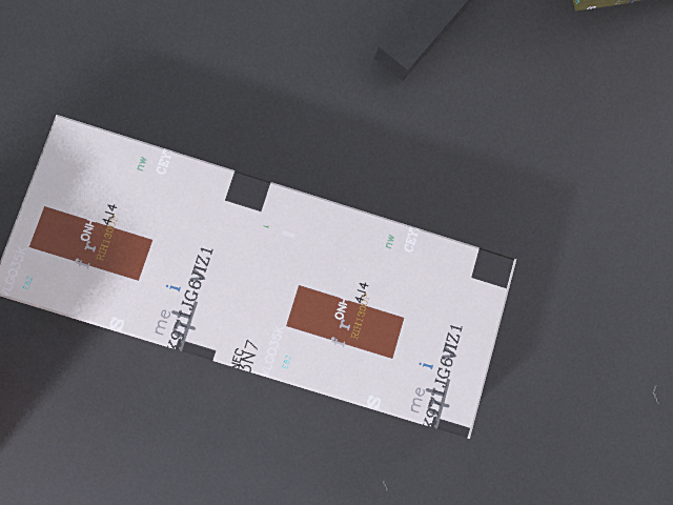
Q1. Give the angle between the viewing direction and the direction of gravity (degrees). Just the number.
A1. 10

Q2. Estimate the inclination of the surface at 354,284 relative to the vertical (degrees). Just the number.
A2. 90

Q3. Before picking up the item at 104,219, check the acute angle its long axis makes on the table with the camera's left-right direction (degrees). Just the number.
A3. 17

